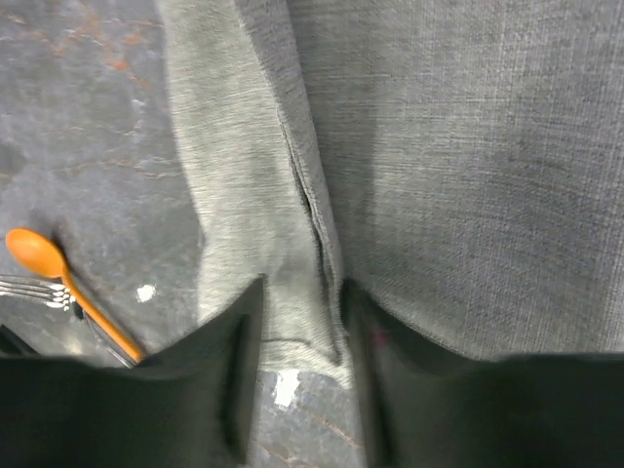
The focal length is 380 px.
Comparing pixel (175, 164) and pixel (477, 392), the more distant object is pixel (175, 164).
Comparing pixel (343, 90) and pixel (116, 344), the more distant object is pixel (116, 344).
The camera sees pixel (396, 213) at a depth of 0.137 m.
The vector from pixel (343, 90) to pixel (333, 125) has a length of 0.012 m.
